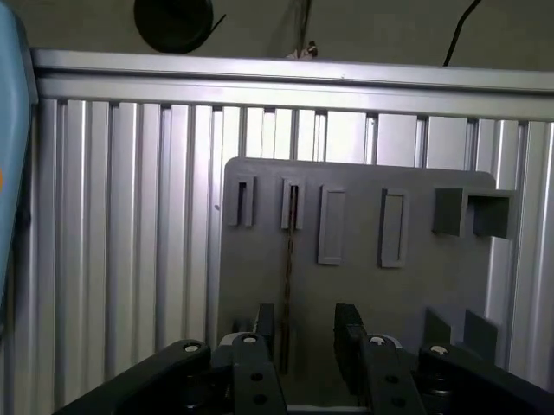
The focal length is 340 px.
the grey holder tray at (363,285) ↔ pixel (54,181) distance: 9.8 inches
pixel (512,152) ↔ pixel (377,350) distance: 9.4 inches
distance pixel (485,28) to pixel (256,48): 27.7 inches
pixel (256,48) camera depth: 41.1 inches
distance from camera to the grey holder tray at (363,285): 10.3 inches
